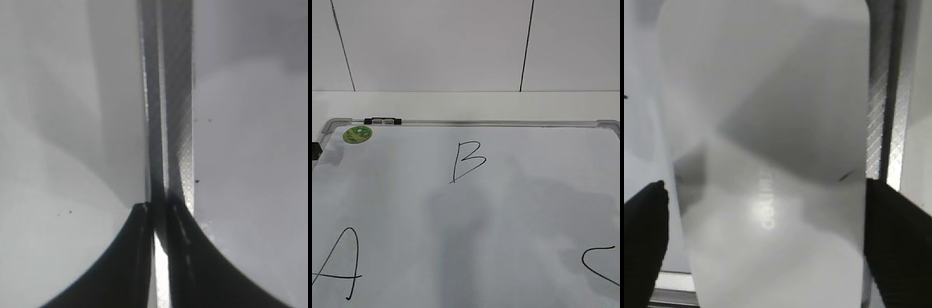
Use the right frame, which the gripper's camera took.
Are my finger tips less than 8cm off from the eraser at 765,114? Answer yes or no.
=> yes
